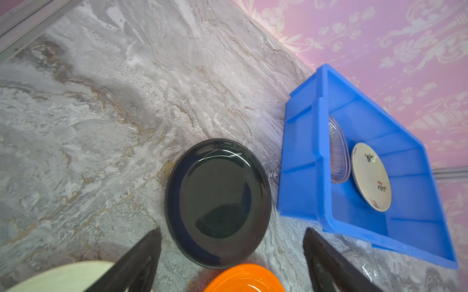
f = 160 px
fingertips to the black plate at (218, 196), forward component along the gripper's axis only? Roughly 0.112 m.
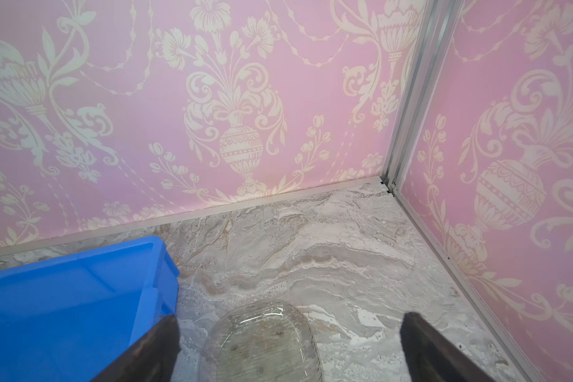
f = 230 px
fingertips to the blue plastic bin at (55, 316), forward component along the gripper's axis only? Roughly 0.171 m.
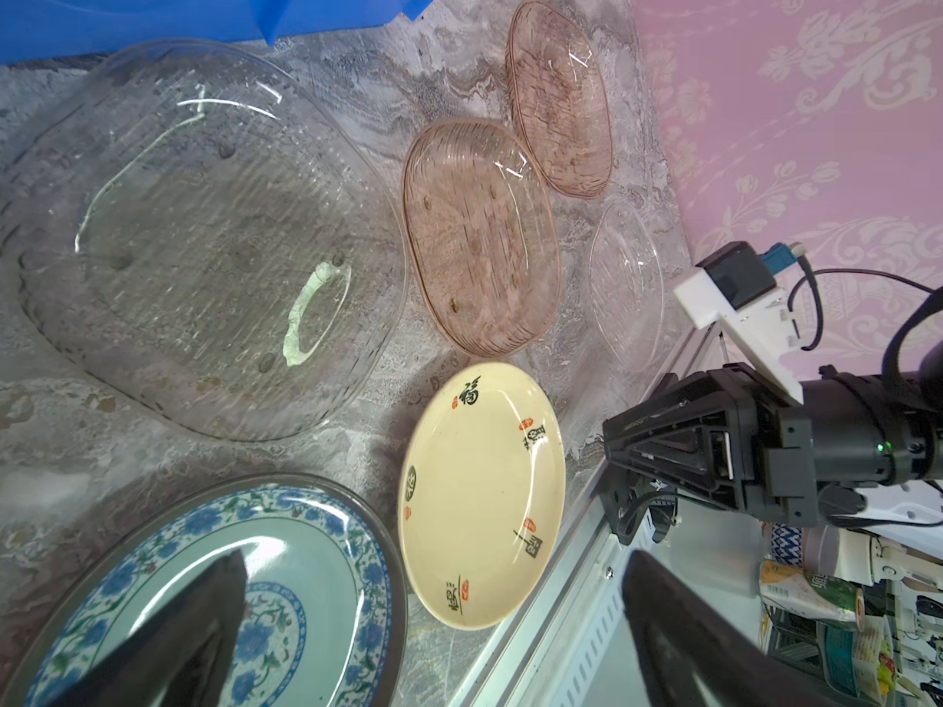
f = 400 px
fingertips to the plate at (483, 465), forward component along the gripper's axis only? Roughly 0.146 m.
